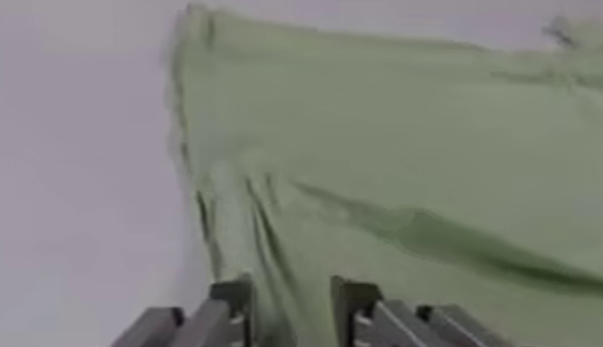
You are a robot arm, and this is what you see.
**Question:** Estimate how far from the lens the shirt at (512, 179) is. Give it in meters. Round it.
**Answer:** 0.41 m.

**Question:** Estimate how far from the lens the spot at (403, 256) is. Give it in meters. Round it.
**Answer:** 0.34 m.

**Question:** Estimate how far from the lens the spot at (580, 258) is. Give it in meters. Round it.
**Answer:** 0.36 m.

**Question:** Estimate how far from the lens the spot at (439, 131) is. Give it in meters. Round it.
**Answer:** 0.43 m.

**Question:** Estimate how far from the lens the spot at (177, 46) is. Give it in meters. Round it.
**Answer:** 0.44 m.

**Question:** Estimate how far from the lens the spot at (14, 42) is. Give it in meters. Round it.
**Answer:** 0.41 m.

